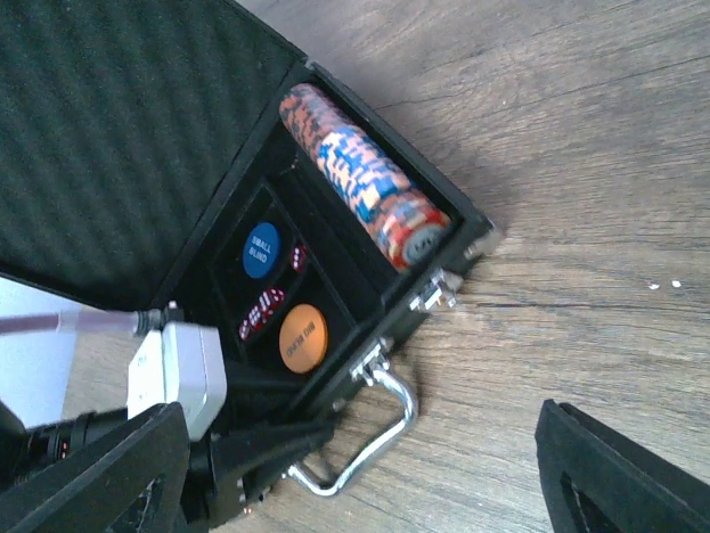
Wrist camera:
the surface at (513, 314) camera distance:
22.8 cm
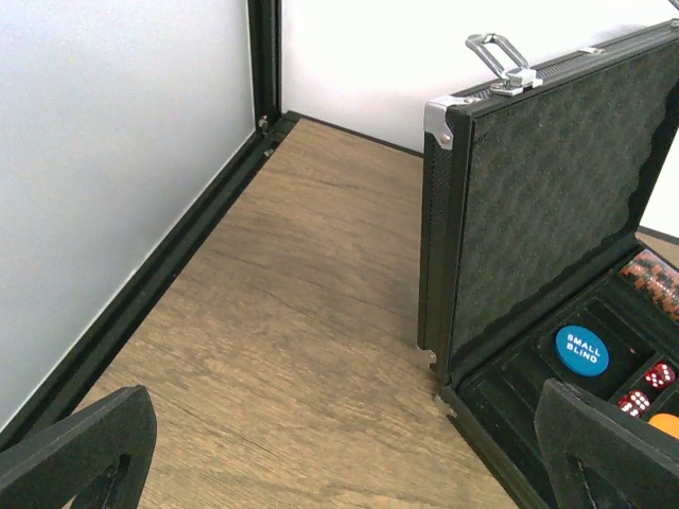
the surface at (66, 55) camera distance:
27.9 cm
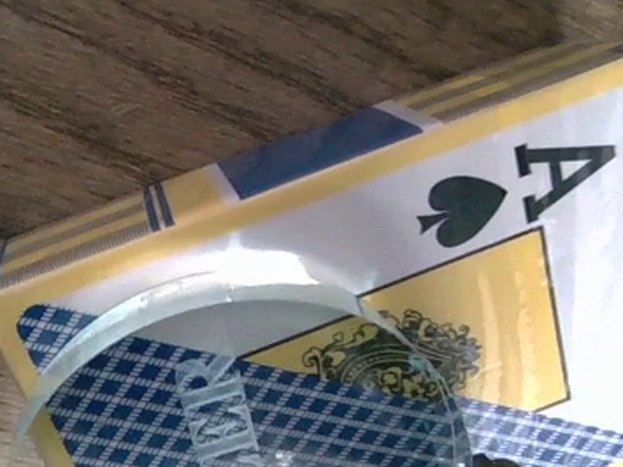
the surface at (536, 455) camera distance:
10.7 cm
